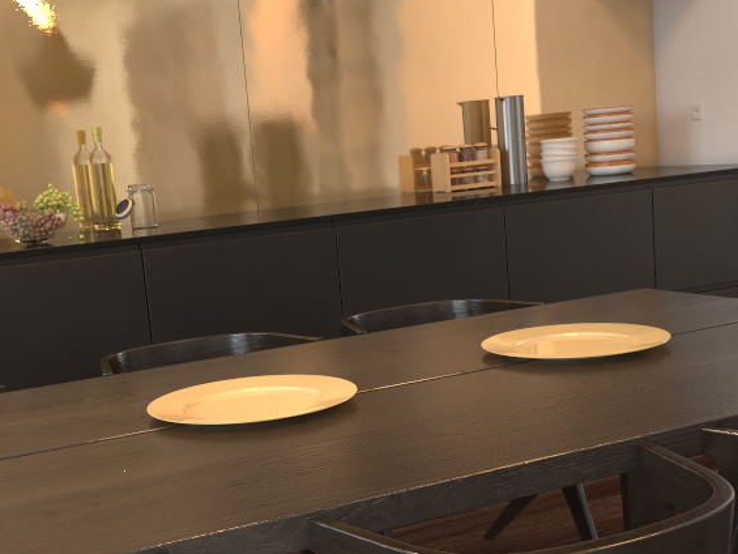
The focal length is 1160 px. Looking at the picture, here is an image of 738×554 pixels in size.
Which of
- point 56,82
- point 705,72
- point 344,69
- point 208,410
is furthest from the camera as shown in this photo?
point 705,72

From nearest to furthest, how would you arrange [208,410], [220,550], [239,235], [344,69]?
[220,550], [208,410], [239,235], [344,69]

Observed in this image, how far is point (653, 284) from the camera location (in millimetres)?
4229

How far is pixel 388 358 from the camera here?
2.28m

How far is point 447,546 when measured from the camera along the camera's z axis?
3121 millimetres

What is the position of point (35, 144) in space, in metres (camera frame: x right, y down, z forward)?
(-1.12, -0.45, 3.88)

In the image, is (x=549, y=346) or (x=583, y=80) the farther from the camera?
(x=583, y=80)

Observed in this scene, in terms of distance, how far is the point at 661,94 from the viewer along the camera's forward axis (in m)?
5.03

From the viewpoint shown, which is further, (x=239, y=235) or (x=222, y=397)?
(x=239, y=235)

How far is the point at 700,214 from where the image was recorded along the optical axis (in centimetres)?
430

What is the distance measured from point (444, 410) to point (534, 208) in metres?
2.25

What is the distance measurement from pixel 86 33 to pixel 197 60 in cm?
40

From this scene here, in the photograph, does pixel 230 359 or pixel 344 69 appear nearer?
pixel 230 359

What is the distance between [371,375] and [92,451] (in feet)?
1.94

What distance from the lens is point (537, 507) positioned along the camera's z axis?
11.1ft

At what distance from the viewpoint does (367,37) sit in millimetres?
4417

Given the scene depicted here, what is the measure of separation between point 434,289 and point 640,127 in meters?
1.69

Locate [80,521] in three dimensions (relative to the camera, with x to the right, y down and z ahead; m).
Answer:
(-0.35, 0.30, 1.38)

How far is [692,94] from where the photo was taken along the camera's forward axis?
192 inches

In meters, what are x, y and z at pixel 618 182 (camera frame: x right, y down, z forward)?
(0.87, -0.33, 4.11)

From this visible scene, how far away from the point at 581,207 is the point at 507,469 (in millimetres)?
2678

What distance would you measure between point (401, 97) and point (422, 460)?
311cm

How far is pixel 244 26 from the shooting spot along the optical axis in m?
4.19
